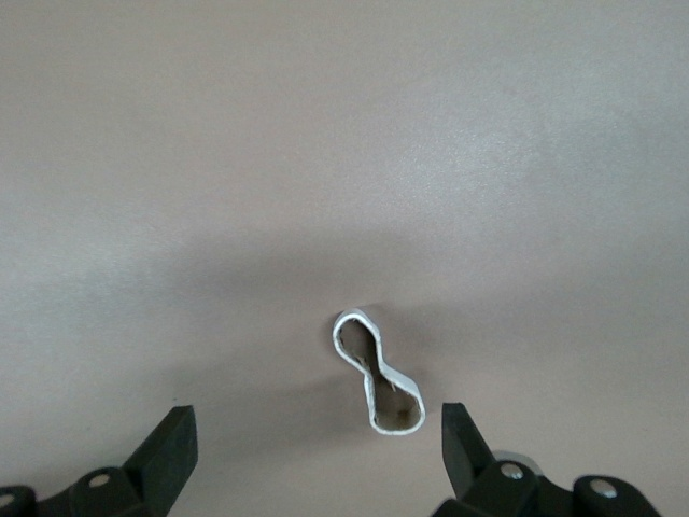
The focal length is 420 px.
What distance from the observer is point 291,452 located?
0.229 metres

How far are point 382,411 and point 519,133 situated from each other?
0.161m

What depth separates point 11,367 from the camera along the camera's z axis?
8.98 inches

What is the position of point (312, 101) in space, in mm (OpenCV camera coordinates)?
(-17, -80, 209)

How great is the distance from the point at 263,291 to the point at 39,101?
0.493 feet

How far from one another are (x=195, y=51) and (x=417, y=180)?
12.9 centimetres

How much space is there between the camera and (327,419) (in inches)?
8.90

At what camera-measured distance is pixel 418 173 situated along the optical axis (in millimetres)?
211

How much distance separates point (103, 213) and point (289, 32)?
0.133 metres

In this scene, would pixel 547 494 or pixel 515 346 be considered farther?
pixel 515 346

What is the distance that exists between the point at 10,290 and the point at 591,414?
1.053 feet

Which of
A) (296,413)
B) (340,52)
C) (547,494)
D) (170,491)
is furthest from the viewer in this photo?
(296,413)

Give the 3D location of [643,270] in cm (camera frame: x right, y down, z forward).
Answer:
(15.3, 0.6, 21.3)

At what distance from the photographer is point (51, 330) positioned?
0.739 ft

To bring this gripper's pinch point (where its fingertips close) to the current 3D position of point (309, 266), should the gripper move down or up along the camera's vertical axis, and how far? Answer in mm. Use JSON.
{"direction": "up", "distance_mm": 56}

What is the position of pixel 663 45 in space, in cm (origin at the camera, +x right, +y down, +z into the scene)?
(15.4, -10.4, 20.2)

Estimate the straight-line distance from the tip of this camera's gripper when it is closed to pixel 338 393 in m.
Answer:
0.062

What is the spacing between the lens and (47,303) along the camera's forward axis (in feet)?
0.734

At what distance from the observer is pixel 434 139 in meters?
0.209

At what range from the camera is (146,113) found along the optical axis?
21.1 centimetres

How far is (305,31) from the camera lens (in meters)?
0.205

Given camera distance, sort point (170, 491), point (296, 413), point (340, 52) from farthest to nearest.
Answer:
point (296, 413)
point (340, 52)
point (170, 491)

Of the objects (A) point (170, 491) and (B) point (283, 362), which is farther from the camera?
(B) point (283, 362)

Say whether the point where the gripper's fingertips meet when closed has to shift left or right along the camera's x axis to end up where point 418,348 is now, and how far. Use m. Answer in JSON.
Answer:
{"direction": "right", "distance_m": 0.048}

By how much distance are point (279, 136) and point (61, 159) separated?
11.5cm

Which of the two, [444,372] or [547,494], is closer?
[547,494]

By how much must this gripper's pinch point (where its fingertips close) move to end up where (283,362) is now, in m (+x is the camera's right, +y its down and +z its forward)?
(-0.023, -0.005, 0.060)
